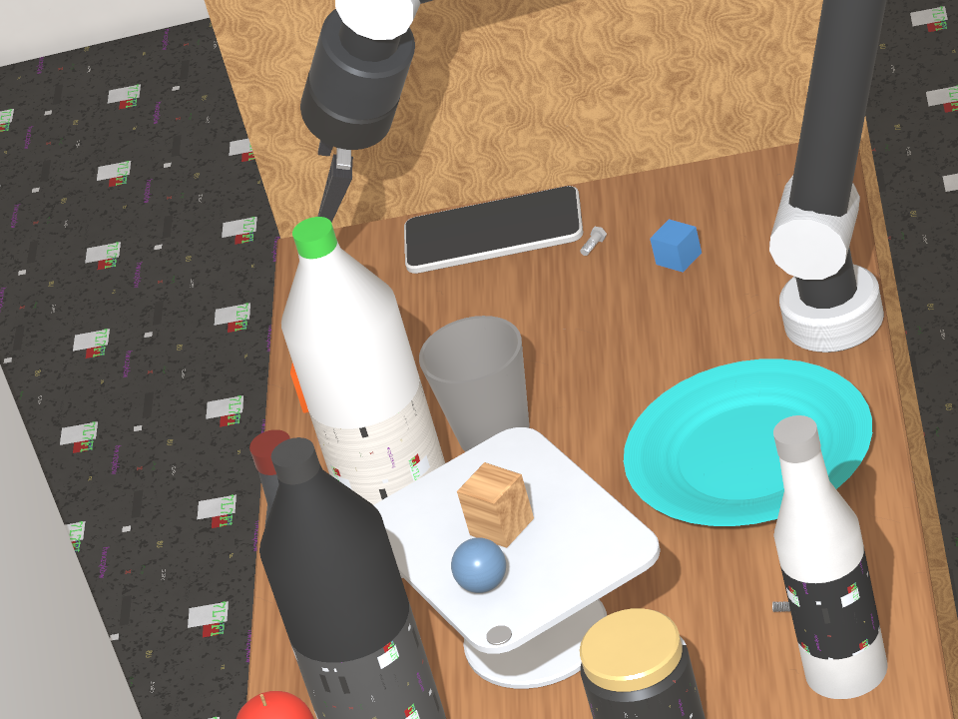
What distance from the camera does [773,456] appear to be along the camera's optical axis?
2633 mm

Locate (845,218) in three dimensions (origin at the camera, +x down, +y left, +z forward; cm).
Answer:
(-11.2, -29.0, 266.3)

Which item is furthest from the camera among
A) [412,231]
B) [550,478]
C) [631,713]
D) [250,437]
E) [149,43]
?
[149,43]

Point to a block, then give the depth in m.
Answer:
(495, 504), 2.433 m

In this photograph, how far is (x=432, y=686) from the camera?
2.40 m

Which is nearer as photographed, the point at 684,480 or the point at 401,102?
the point at 684,480

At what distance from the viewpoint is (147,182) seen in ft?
15.75

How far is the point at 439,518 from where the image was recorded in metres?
2.50

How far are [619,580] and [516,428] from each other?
0.20 m

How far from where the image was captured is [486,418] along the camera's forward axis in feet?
8.80

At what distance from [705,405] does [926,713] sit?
39.5 cm

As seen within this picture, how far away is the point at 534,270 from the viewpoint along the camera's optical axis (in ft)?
9.50

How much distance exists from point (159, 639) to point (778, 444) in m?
1.85

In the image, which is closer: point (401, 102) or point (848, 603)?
point (848, 603)

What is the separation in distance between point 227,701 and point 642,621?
5.279 ft

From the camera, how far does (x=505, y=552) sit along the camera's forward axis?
2456 mm

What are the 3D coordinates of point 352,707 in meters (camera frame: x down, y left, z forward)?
(0.244, 0.088, 2.362)

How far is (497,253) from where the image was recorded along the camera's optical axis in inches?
114.85
